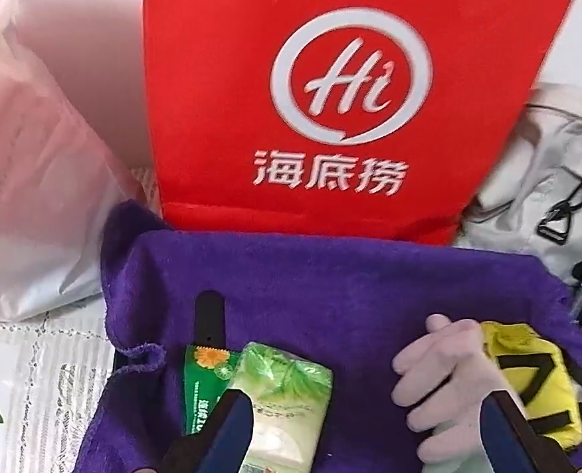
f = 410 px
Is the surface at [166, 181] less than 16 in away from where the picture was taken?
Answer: Yep
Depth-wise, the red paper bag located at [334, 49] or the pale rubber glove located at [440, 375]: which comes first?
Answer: The red paper bag.
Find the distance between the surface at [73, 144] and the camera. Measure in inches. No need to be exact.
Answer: Approximately 9 in.
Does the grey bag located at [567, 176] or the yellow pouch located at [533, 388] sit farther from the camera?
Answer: The grey bag is deeper.
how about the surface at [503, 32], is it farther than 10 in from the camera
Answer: Nope
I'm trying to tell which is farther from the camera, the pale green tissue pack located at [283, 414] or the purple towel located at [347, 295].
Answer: The farther one is the purple towel.
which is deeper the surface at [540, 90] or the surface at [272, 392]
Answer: The surface at [540, 90] is deeper.
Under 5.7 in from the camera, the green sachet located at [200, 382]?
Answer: Nope
